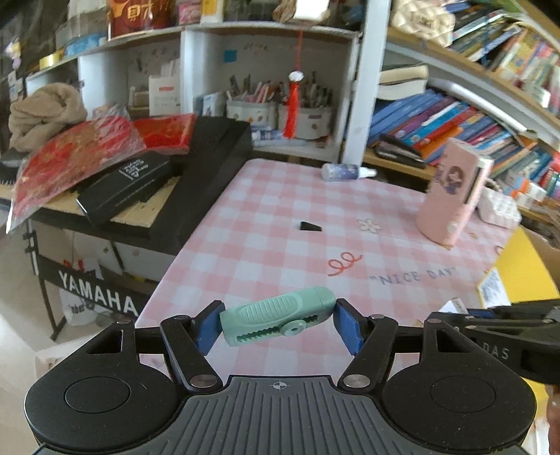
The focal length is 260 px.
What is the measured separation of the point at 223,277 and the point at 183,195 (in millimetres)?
157

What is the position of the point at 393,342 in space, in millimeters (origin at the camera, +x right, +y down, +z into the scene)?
(38, 34, 79)

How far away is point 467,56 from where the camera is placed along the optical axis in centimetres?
36.2

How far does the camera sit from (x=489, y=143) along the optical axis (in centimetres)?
48.1

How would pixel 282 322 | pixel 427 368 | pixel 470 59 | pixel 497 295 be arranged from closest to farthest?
pixel 427 368 < pixel 282 322 < pixel 497 295 < pixel 470 59

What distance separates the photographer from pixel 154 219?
337 mm

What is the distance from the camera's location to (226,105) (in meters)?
0.653

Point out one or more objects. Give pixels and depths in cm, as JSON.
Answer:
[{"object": "mint-green ribbed plastic correction-tape dispenser", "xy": [280, 320], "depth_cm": 12.2}, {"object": "pink checked tablecloth", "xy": [280, 210], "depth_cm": 40.1}]

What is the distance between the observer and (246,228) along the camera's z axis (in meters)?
0.357

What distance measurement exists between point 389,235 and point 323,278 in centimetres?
15.0

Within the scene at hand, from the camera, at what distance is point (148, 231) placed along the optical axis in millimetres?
329

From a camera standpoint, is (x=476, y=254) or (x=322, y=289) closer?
(x=322, y=289)

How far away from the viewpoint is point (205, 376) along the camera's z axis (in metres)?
0.061

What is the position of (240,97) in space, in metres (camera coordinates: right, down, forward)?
(-0.115, -0.399, 0.640)

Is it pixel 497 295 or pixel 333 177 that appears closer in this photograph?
pixel 497 295

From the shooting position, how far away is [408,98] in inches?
18.98

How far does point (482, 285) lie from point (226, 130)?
0.540 m

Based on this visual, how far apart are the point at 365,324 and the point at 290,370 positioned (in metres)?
0.140
